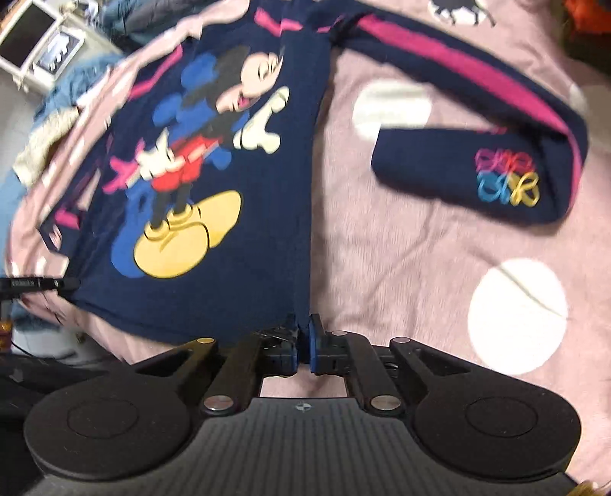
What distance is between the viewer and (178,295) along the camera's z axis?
8.96 inches

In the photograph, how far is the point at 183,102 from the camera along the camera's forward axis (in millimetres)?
313

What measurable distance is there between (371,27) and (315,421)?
0.328 m

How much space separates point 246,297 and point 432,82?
0.756 feet

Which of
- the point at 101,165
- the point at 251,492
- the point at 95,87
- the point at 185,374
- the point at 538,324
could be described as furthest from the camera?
the point at 95,87

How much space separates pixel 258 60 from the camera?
0.275 m

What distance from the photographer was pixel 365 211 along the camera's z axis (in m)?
0.185

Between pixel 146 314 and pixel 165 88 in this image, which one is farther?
pixel 165 88

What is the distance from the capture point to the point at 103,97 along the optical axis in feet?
1.664

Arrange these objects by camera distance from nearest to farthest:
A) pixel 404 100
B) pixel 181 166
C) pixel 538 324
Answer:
pixel 538 324
pixel 404 100
pixel 181 166

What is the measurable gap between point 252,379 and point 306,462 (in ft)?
0.103

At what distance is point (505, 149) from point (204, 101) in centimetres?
31.5

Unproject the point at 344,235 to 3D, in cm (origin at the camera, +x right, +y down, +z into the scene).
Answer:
(2.9, -1.2, 18.6)

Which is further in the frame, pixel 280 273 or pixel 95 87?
pixel 95 87

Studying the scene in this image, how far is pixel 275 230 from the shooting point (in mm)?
204

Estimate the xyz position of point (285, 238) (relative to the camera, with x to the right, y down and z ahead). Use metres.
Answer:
(-0.011, -0.011, 0.199)

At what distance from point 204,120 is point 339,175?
184 millimetres

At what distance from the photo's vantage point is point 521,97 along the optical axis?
5.60 inches

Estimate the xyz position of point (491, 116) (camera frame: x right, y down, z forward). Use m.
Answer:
(0.147, -0.105, 0.163)

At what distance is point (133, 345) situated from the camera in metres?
0.237

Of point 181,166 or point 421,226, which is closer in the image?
point 421,226

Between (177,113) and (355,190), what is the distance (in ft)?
0.882

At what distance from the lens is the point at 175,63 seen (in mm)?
360
